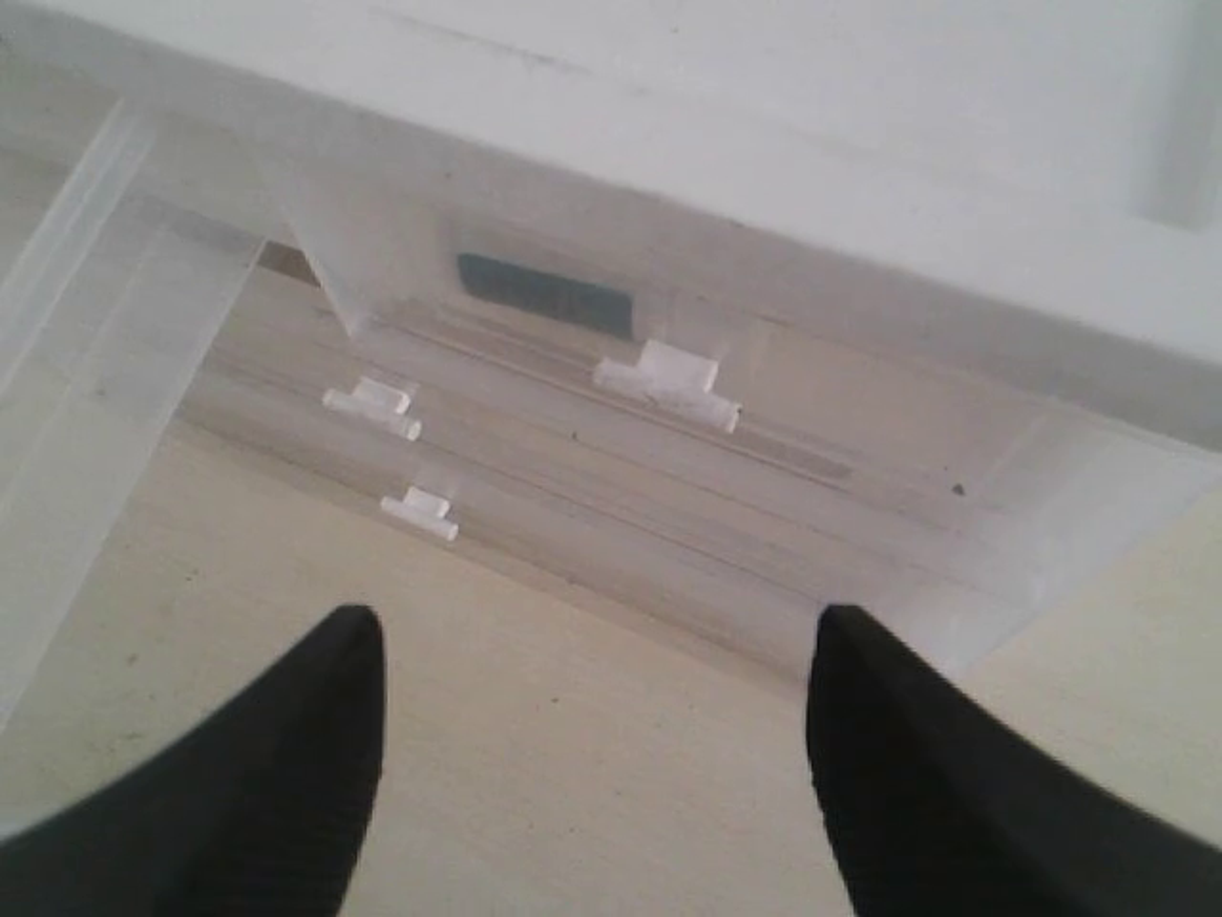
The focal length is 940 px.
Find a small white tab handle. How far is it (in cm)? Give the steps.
Pixel: (673, 381)
Opposite edges: (662, 408), (681, 350)
Size in pixels = sqrt((681 - 662)^2 + (408 - 350)^2) = 61 px
Physical size ≈ 1.2 cm
Distance = focal length * physical size / size in pixels = 940 * 1.2 / 61 = 18.5 cm
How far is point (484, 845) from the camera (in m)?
0.309
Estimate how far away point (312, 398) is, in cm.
30.3
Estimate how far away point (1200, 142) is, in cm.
12.7
